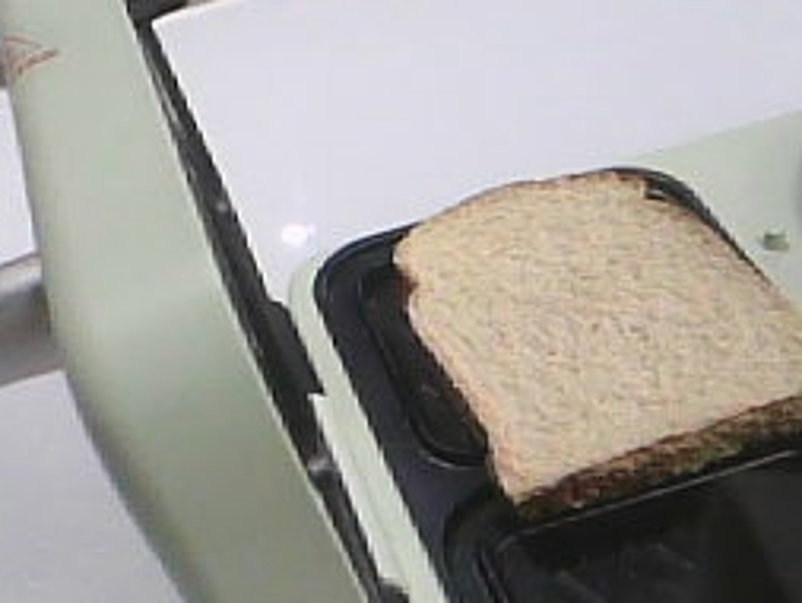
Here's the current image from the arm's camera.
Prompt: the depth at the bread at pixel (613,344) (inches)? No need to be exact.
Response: About 18 in

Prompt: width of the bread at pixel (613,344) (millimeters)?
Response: About 101 mm

